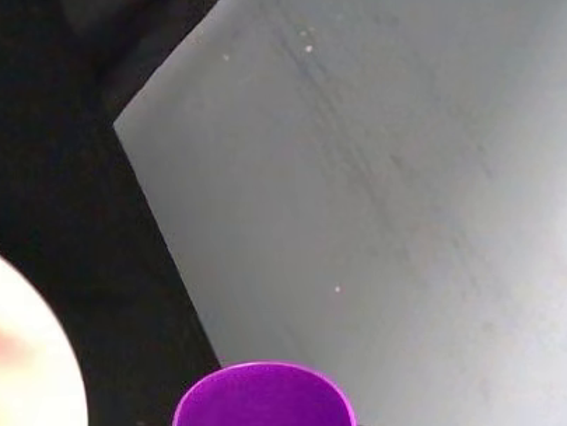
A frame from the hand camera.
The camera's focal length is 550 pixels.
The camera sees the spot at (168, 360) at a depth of 40.7 cm.
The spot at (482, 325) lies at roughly 65.7 cm from the camera.
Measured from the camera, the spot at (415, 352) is 68.3 cm away.
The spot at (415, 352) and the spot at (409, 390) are 4.6 cm apart.
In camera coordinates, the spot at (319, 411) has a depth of 16.2 cm.
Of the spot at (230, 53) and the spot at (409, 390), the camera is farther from the spot at (230, 53).
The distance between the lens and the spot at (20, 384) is 22.3 cm.
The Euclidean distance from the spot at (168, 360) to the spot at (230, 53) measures 58.7 cm.
